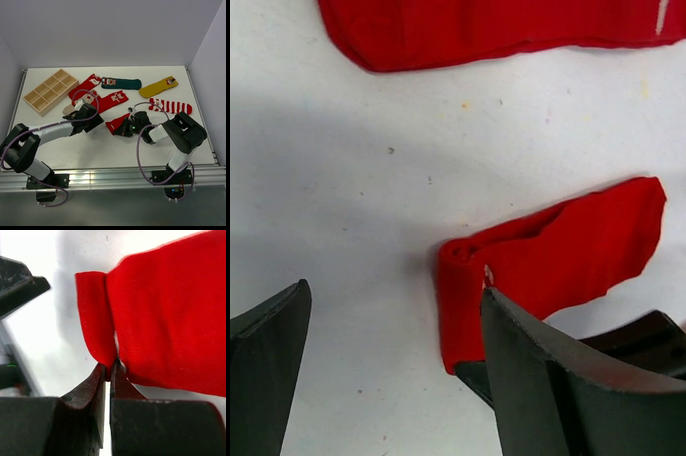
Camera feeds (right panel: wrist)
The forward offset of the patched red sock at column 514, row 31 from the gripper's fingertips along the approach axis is 9.8 cm.
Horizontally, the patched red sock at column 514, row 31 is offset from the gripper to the right.
